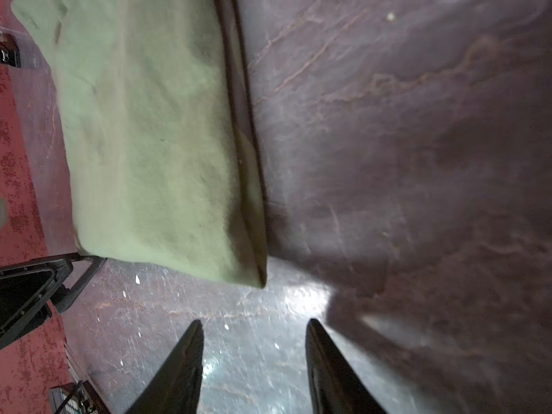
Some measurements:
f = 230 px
Query: Is it the case that the spot at pixel (x=405, y=385) is closer to the camera than the spot at pixel (x=330, y=391)? (Y/N)
Result: N
Query: How far are the spot at pixel (x=97, y=197) and the spot at pixel (x=405, y=385) from each other? Report lengths in centimeters.
Result: roughly 21.8 cm
Query: I'm trying to figure out if the spot at pixel (x=97, y=197) or the spot at pixel (x=426, y=150) is closer to the camera. Which?
Result: the spot at pixel (x=426, y=150)
Query: Guess how far the spot at pixel (x=124, y=254) is from the lens. Report lengths in centimeters.
Result: roughly 15.1 cm
Query: For the log: distance between the spot at pixel (x=330, y=391) and the spot at pixel (x=374, y=240)? Report lengths in centimeters.
Result: roughly 4.6 cm
